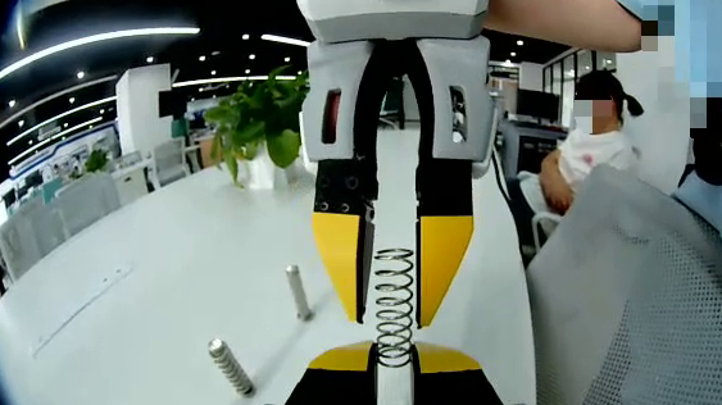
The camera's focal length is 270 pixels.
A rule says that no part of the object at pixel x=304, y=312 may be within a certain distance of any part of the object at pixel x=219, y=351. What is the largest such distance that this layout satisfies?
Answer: around 8.5 cm
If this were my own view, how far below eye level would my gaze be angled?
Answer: around 21°
